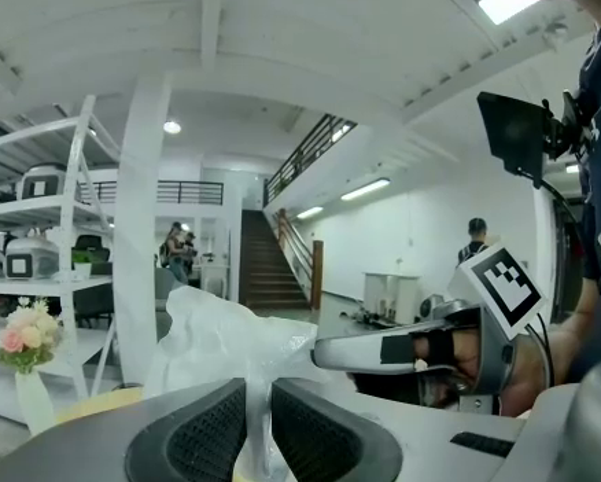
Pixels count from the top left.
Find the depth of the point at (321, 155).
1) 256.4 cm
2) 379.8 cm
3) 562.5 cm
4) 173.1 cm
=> 2
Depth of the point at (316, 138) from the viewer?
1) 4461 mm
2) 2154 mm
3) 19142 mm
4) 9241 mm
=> 1
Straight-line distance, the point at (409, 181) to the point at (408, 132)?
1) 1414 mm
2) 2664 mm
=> 1
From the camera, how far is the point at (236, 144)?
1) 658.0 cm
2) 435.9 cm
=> 1
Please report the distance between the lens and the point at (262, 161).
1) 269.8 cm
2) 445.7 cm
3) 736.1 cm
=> 3
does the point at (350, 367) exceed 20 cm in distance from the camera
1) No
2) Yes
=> 1
